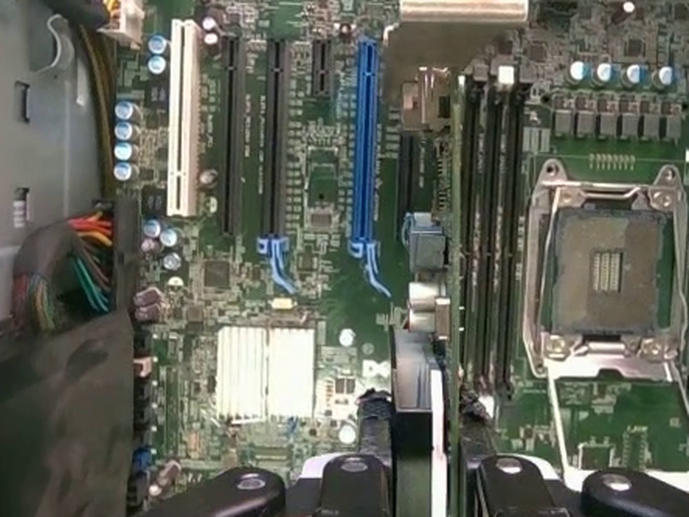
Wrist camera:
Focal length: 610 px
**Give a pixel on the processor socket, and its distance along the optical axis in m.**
(610,269), 0.288 m

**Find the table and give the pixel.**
I can't tell, because I don't see any table.

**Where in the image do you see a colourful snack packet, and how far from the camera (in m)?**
I'd need a view that shows the colourful snack packet, and this one doesn't.

